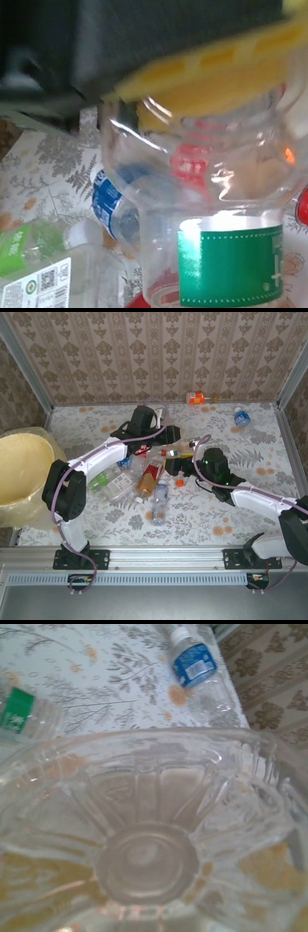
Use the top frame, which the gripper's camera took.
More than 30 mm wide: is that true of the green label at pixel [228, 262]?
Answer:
No.
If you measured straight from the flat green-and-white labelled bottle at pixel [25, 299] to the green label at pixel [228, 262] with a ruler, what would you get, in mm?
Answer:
About 269 mm.
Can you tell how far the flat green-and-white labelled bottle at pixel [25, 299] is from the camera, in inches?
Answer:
About 12.5 in.
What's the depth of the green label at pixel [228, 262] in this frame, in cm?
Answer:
About 9.4 cm.
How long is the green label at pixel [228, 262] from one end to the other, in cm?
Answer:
About 2.8 cm.
